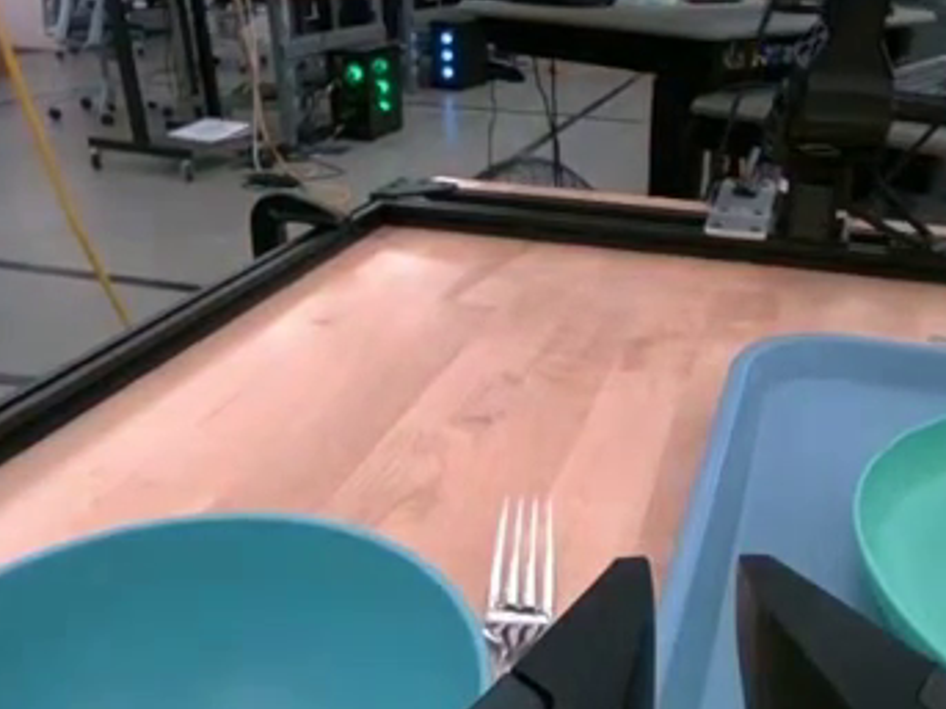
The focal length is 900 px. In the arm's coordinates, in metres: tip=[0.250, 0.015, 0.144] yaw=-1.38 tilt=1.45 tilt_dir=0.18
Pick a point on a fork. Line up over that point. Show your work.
Fork: at (519, 600)
Spot straight below the gripper: below the image
Error right in the image ≈ -0.035 m
Error up in the image ≈ 0.195 m
Image right, in the arm's axes = (cos(yaw), sin(yaw)) = (cos(-1.38), sin(-1.38)) = (0.190, -0.982)
Image up, in the arm's axes = (-sin(yaw), cos(yaw)) = (0.982, 0.190)
Move = error right × image right + error up × image up = -0.035 × (0.190, -0.982) + 0.195 × (0.982, 0.190) = (0.185, 0.071) m
New position = tip + move = (0.250, 0.015) + (0.185, 0.071) = (0.435, 0.086) m
Distance to move = √(0.185² + 0.071²) = 0.198 m
Lined up before moving (within 0.02 m)? 0.198 ≥ 0.02, so no
